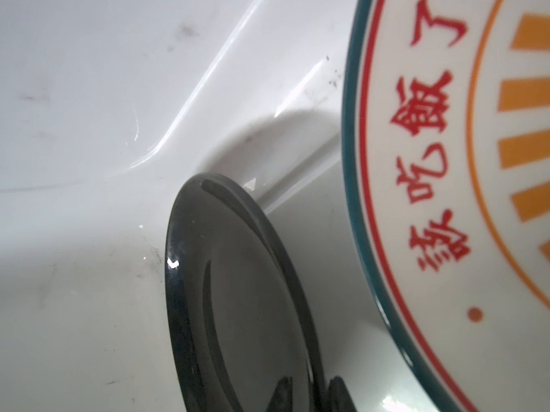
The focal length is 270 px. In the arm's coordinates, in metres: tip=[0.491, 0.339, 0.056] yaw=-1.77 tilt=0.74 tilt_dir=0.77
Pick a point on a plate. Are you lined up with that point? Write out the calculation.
Plate: at (522, 108)
Where the gripper would land if lowered straight down: (349, 354)
Offset right in the picture ≈ 0.055 m
Offset up in the picture ≈ 0.080 m
Picture right, in the arm's axes = (cos(yaw), sin(yaw)) = (cos(-1.77), sin(-1.77)) = (-0.198, -0.980)
Picture up, in the arm's axes = (-sin(yaw), cos(yaw)) = (0.980, -0.198)
Move = offset right · picture right + offset up · picture up = 0.055 · (-0.198, -0.980) + 0.080 · (0.980, -0.198) = (0.068, -0.070) m
Goal = tip + move = (0.491, 0.339) + (0.068, -0.070) = (0.559, 0.269) m
Length of the move = √(0.068² + (-0.070)²) = 0.098 m
Lined up (within 0.02 m)? 0.098 ≥ 0.02, so no
